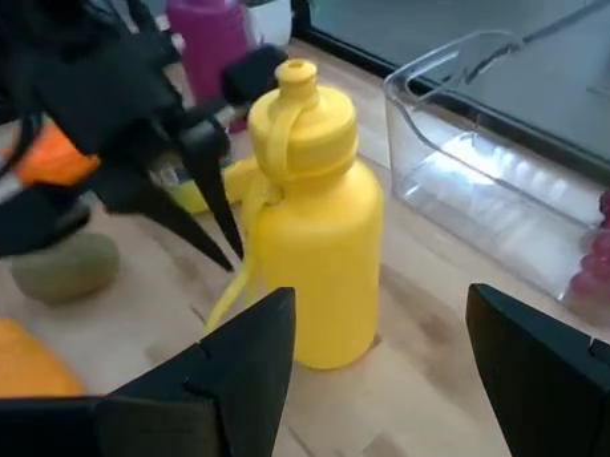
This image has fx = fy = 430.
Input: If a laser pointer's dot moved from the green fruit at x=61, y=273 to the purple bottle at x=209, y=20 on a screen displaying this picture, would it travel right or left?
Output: right
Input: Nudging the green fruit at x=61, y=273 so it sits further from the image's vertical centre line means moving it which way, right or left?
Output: left
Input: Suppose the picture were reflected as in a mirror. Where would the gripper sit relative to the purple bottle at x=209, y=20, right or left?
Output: left
